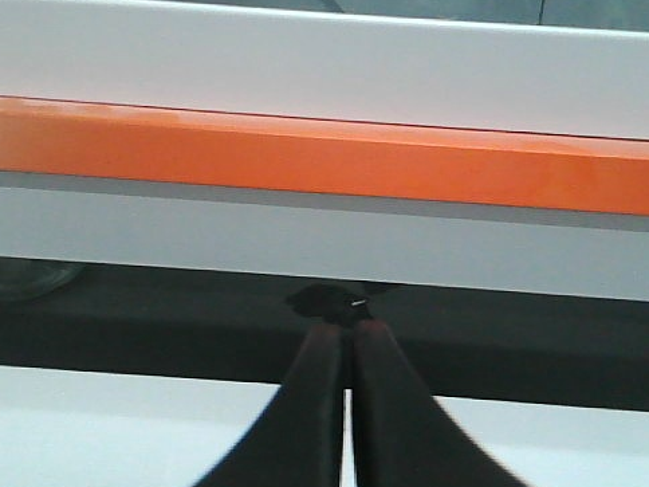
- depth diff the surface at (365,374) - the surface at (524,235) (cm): -13.6
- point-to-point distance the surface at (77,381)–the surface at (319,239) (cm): 11.2
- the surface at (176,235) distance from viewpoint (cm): 24.5
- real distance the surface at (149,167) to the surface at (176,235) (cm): 3.2
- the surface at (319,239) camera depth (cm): 24.1
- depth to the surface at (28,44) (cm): 23.3
